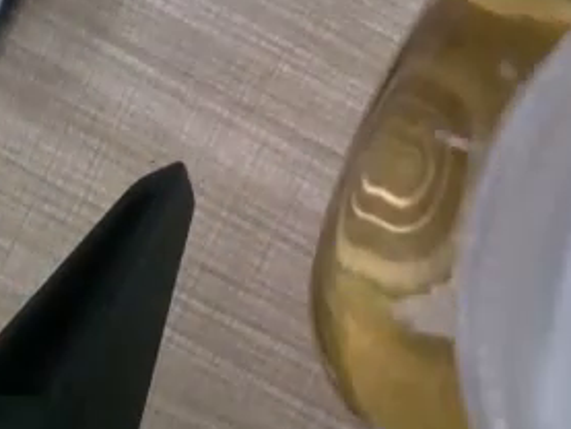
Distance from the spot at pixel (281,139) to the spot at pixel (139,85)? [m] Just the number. 0.045
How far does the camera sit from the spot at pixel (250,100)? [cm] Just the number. 20.7
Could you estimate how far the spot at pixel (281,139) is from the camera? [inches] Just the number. 8.1
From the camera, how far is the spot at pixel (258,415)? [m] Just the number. 0.211
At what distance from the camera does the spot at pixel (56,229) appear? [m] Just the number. 0.219
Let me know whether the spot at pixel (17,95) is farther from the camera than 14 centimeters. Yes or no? Yes.
